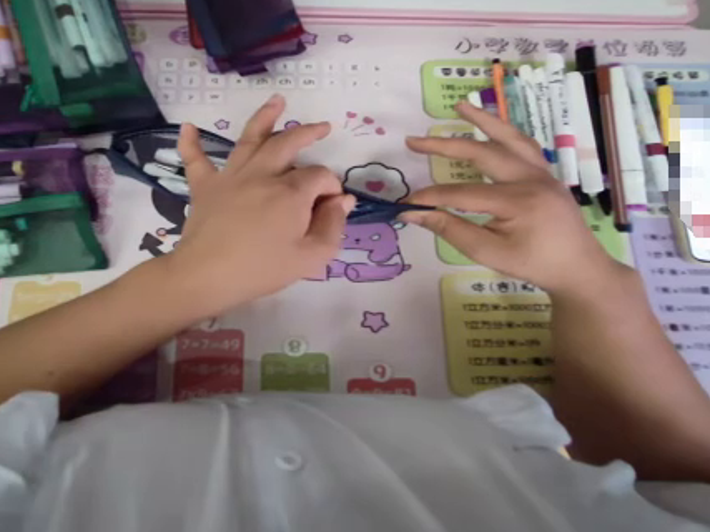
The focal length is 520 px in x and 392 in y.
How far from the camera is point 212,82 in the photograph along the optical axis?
0.374 m

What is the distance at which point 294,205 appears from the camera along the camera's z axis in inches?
10.02

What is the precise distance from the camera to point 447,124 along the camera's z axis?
414 mm

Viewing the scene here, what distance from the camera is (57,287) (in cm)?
34.7

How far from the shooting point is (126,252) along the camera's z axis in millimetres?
357

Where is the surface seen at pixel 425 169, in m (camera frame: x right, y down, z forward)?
(0.054, -0.100, 0.405)

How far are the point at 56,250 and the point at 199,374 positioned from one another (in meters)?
0.154

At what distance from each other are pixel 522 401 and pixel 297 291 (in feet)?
0.525

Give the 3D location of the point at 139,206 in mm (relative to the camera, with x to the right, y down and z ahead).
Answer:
(-159, -57, 358)

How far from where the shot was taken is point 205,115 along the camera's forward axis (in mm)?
372

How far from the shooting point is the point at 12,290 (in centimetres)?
33.9

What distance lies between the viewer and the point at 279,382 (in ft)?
1.237

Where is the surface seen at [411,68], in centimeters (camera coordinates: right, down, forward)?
(4.8, -21.5, 40.7)

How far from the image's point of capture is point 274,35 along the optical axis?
13.46 inches

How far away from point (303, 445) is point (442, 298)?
0.194 m

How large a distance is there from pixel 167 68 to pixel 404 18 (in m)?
0.210

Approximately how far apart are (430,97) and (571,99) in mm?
101
